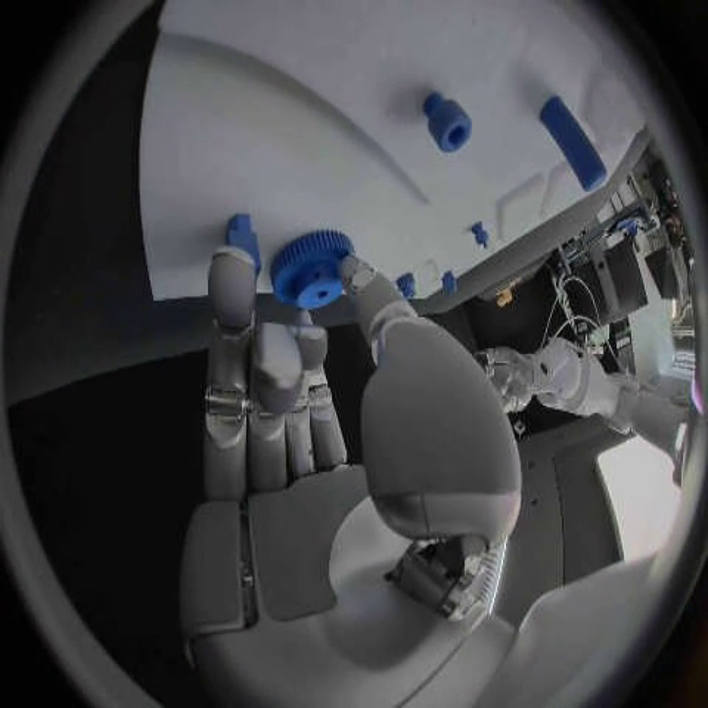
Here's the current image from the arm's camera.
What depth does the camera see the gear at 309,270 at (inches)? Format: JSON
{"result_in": 4.6}

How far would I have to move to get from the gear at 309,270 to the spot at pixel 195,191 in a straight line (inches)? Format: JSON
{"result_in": 2.8}

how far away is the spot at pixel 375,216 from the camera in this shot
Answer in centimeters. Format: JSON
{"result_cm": 11.3}

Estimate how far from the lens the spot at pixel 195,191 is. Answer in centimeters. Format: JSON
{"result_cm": 5.3}

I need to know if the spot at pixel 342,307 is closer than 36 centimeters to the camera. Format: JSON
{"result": true}

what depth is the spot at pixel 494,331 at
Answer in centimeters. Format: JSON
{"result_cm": 201.9}

